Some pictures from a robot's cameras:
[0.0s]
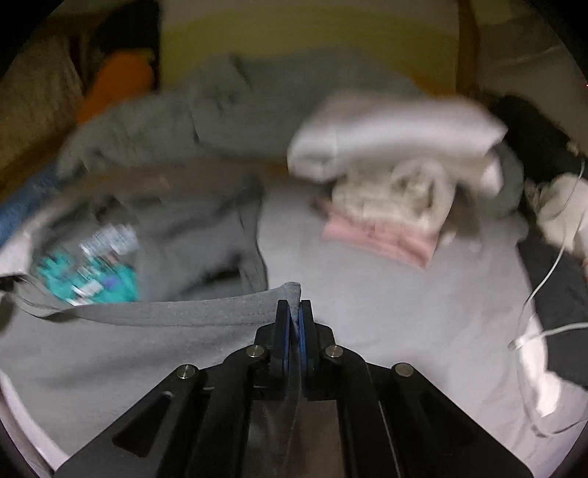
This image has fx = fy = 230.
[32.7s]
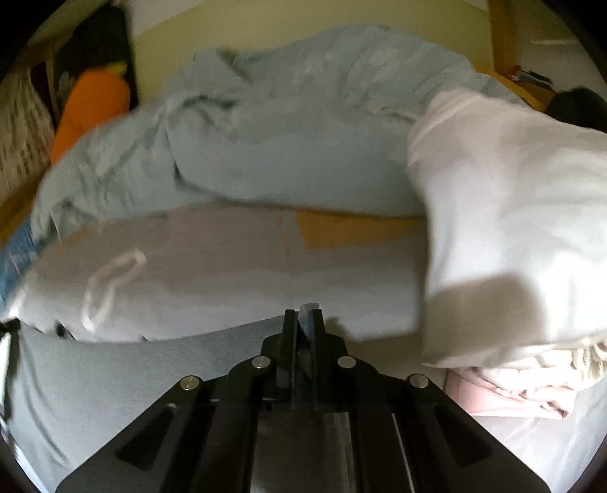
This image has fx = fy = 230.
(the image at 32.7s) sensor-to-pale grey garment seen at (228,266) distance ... 22.3 cm.
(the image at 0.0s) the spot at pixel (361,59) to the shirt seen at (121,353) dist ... 85.0 cm.
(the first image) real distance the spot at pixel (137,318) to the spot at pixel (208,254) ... 10.1 cm.
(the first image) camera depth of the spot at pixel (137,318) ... 15.9 cm.
